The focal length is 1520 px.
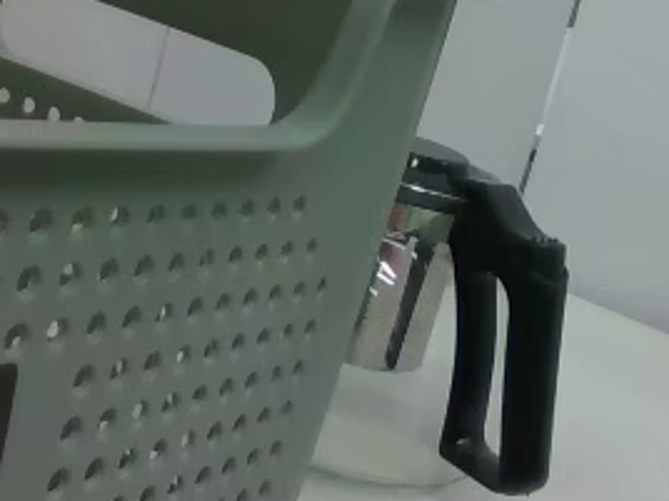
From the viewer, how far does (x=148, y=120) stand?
441mm

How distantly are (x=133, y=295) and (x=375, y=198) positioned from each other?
0.288 ft

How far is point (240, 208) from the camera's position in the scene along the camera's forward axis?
30.4 cm

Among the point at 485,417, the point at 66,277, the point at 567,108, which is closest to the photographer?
the point at 66,277

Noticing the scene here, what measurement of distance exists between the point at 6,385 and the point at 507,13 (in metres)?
0.668

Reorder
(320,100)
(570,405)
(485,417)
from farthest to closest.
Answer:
(570,405), (485,417), (320,100)

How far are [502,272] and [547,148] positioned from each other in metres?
0.455

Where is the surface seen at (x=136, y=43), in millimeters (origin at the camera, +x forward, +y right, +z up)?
(639, -84, 88)

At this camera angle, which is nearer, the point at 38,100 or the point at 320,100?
the point at 320,100

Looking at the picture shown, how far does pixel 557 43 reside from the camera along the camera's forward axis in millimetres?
955

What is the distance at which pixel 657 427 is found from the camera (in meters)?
0.734

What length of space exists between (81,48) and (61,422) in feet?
1.171

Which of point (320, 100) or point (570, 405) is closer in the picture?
point (320, 100)

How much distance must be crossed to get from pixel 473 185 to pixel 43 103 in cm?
16.3

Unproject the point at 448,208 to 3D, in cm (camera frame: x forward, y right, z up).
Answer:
(54.1, 4.0, 1.5)

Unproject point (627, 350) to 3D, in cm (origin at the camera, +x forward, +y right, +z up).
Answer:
(86.0, 16.5, -5.6)

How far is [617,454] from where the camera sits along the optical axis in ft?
2.236

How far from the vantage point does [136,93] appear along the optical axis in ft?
2.127

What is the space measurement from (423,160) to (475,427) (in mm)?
99

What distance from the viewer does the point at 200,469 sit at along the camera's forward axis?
0.334 metres

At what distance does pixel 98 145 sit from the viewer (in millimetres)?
248

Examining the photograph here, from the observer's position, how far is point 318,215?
0.333m

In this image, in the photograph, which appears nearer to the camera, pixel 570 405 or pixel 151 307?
pixel 151 307
